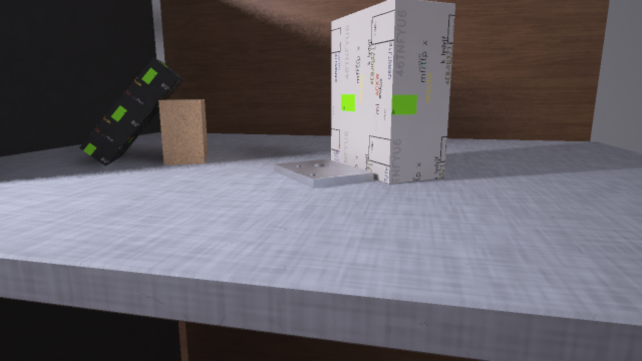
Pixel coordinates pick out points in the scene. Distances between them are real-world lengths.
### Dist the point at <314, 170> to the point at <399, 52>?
About 6.0 in.

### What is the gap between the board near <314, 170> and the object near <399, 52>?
About 0.2 in.

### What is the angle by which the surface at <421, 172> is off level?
About 90°.

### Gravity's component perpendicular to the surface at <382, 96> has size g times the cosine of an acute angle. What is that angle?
About 90°.

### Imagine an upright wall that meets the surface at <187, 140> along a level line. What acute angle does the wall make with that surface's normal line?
About 90°.

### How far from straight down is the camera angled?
About 78°.

